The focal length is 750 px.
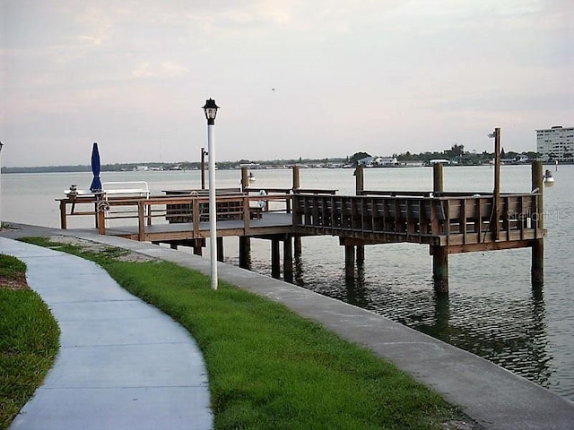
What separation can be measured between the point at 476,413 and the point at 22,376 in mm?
4049

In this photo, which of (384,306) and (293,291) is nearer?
(293,291)

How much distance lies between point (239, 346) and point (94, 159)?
18.1 metres

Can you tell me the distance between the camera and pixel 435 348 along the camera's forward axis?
800cm

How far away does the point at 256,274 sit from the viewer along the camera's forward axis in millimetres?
13625

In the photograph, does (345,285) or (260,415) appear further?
(345,285)

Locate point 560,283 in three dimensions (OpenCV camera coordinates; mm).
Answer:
(7939, 1988, 21750)

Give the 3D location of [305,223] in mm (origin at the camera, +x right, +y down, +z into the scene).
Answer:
(570, 264, 23266)

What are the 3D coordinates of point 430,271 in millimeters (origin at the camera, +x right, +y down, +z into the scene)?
(4744, 1889, 24891)

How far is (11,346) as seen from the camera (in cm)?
778

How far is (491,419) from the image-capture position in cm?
570

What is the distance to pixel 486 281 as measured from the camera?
2267 centimetres

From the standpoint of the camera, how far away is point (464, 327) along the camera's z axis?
16.1 m

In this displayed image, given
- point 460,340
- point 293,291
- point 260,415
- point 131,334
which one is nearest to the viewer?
point 260,415

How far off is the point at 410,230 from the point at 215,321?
10.6m

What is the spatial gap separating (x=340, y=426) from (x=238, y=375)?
1.57 meters

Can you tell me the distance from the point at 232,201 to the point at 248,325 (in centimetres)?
1601

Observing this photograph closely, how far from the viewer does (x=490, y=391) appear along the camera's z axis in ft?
21.2

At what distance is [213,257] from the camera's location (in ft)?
37.8

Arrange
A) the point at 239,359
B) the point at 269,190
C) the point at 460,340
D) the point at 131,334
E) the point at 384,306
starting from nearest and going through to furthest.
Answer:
1. the point at 239,359
2. the point at 131,334
3. the point at 460,340
4. the point at 384,306
5. the point at 269,190

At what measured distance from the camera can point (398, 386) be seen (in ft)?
21.3

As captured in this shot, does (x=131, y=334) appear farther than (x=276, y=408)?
Yes

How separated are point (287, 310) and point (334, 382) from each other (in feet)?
11.3
